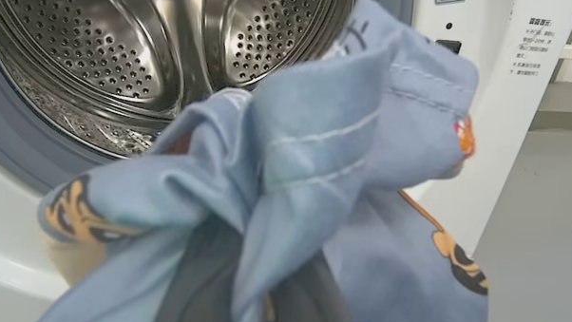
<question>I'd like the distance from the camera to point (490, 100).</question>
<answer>36.7 centimeters.</answer>
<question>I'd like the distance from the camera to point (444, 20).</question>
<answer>33.9 centimeters.</answer>
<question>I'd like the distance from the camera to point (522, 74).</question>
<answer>36.3 centimeters.</answer>
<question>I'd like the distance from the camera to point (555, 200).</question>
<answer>104.6 centimeters.</answer>
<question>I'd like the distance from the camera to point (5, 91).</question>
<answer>31.4 centimeters.</answer>
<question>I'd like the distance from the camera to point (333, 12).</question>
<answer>35.4 centimeters.</answer>
